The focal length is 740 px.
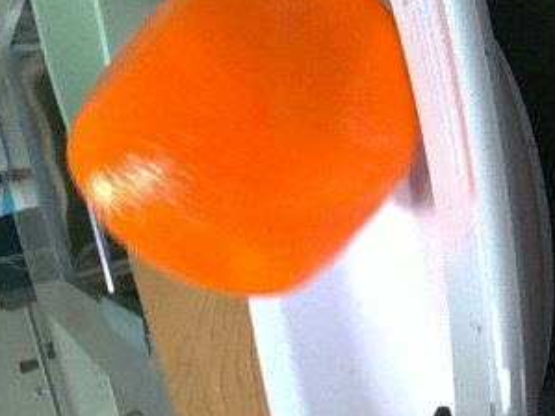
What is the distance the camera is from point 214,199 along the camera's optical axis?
13.6 centimetres

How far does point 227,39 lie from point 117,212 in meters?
0.04

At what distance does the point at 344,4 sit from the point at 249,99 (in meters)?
0.03

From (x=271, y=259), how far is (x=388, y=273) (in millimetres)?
58

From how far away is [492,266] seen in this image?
64mm

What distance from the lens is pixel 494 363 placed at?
0.216ft

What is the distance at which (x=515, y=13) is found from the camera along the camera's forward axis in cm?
15.0

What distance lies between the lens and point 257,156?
0.13 meters

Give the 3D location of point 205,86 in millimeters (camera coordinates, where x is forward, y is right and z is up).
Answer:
(136, -12, 21)

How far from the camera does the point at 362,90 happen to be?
0.14 meters

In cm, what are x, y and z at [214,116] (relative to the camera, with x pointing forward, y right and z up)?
(13.5, -1.1, 1.6)

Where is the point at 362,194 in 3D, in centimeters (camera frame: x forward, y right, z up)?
(14.0, 1.6, 0.3)

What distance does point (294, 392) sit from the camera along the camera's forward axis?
0.21m

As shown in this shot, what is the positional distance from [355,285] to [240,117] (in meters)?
0.09

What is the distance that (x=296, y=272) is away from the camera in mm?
146

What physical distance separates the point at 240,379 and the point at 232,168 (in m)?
0.27

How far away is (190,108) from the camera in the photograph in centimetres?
13.7
